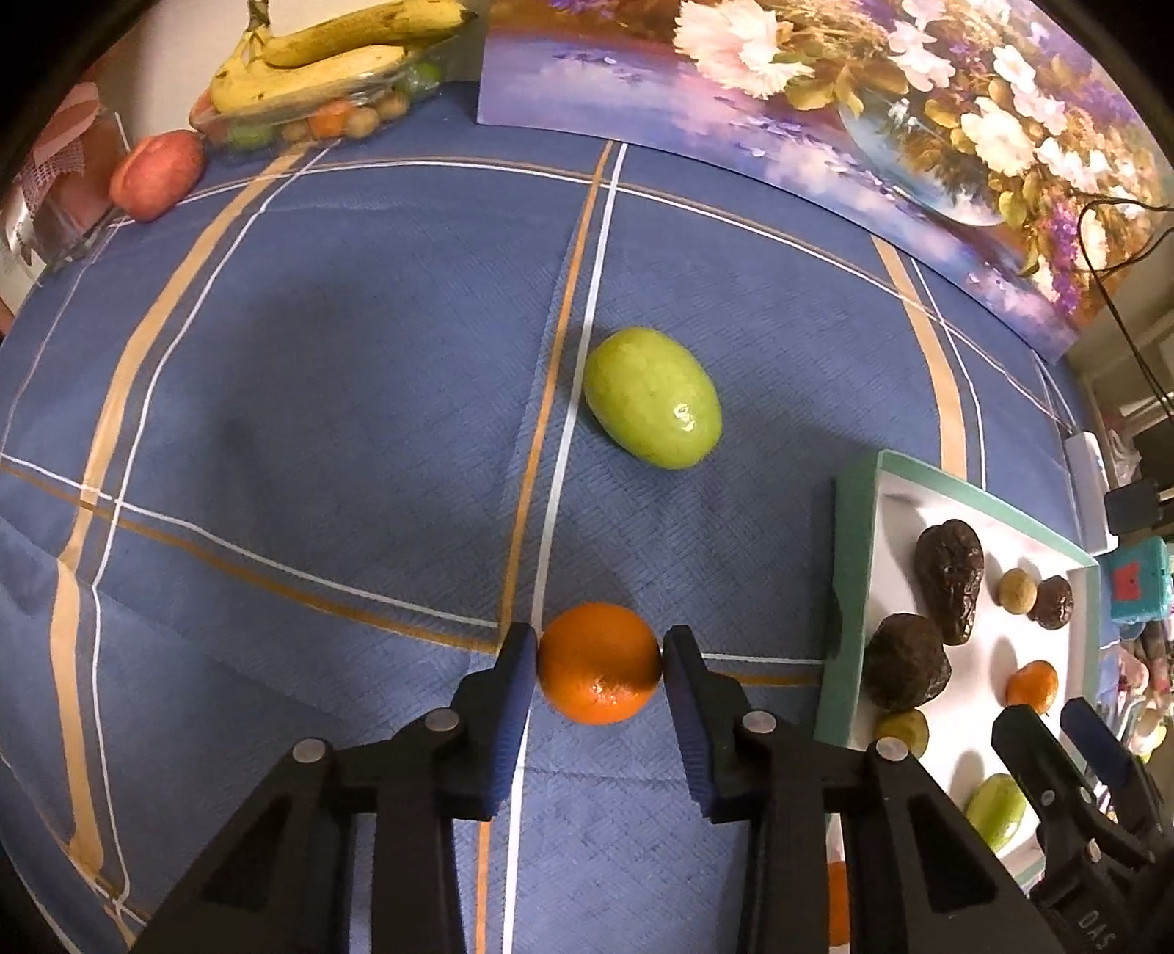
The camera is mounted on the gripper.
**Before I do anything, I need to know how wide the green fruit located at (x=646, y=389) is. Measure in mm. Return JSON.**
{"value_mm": 48}

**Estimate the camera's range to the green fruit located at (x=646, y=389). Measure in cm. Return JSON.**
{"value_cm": 12.9}

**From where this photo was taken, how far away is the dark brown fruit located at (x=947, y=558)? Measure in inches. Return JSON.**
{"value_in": 5.6}

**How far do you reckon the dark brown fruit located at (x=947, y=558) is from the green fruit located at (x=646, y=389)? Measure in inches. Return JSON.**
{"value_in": 5.6}

